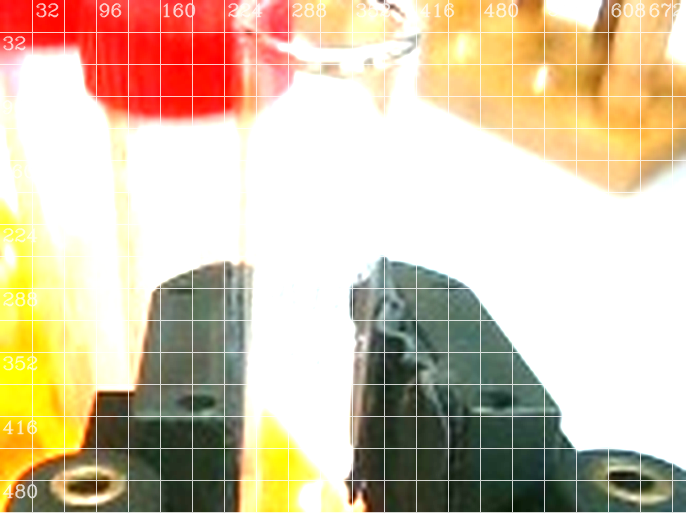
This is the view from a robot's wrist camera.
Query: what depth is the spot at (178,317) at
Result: 8.7 cm.
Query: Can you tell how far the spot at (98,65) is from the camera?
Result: 8.6 cm.
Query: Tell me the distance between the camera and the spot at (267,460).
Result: 8.2 cm.
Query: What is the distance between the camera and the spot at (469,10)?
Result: 34.0 cm.
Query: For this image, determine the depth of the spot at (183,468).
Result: 7.2 cm.
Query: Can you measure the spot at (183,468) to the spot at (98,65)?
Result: 3.9 cm.
